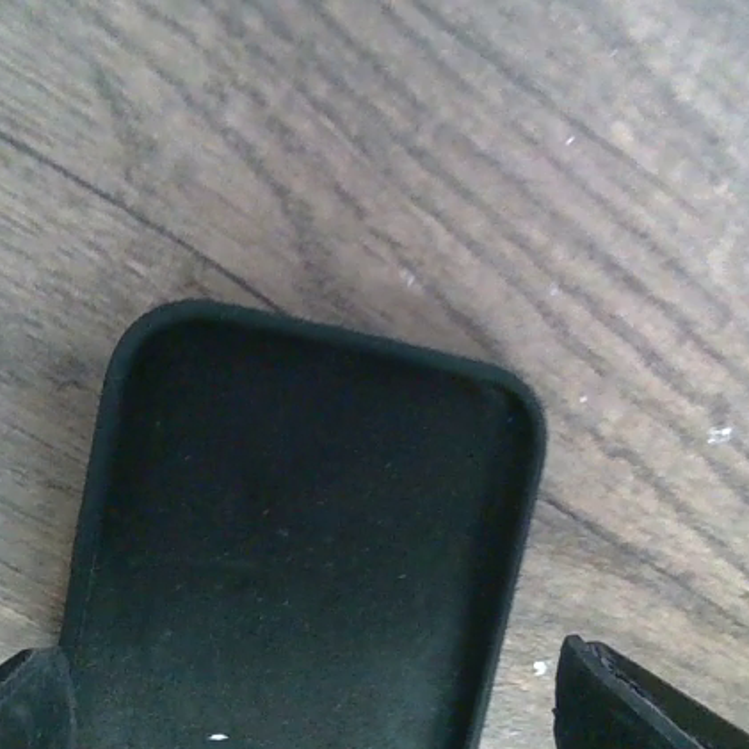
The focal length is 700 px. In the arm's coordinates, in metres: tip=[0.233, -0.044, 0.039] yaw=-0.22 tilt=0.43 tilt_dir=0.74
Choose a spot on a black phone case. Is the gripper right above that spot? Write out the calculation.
Black phone case: pixel (303, 587)
Spot straight below the gripper: (269, 611)
Error right in the image ≈ 0.006 m
Error up in the image ≈ 0.004 m
Image right, in the arm's axes = (cos(yaw), sin(yaw)) = (cos(-0.22), sin(-0.22)) = (0.976, -0.218)
Image up, in the arm's axes = (-sin(yaw), cos(yaw)) = (0.218, 0.976)
Move = error right × image right + error up × image up = 0.006 × (0.976, -0.218) + 0.004 × (0.218, 0.976) = (0.007, 0.003) m
Target = tip + move = (0.233, -0.044) + (0.007, 0.003) = (0.240, -0.041) m
Length of the move = √(0.007² + 0.003²) = 0.008 m
Lined up (within 0.02 m)? 0.008 < 0.02, so yes
